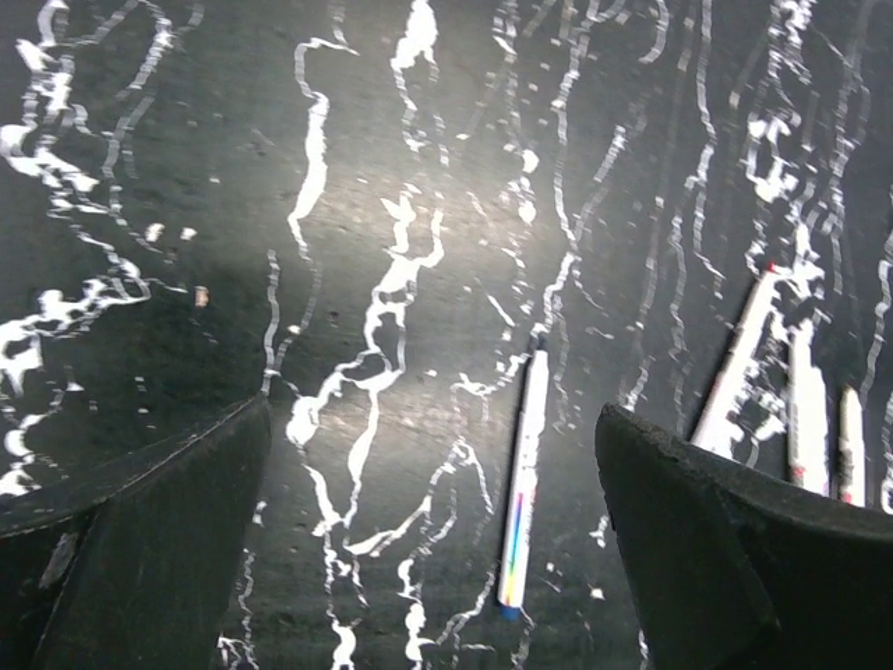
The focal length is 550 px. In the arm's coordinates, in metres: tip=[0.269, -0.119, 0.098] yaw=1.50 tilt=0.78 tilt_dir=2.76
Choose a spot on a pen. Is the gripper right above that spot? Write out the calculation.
Pen: pixel (516, 550)
Where the gripper would land: (374, 356)
Gap right in the image ≈ 0.064 m
Gap up in the image ≈ -0.093 m
Image right, in the arm's axes = (cos(yaw), sin(yaw)) = (cos(1.50), sin(1.50)) = (0.071, 0.997)
Image up, in the arm's axes = (-sin(yaw), cos(yaw)) = (-0.997, 0.071)
Move = gap right · image right + gap up · image up = 0.064 · (0.071, 0.997) + (-0.093) · (-0.997, 0.071) = (0.097, 0.057) m
Goal = tip + move = (0.269, -0.119) + (0.097, 0.057) = (0.366, -0.062) m
Length of the move = √(0.097² + 0.057²) = 0.113 m
Lined up (within 0.02 m)? 0.113 ≥ 0.02, so no
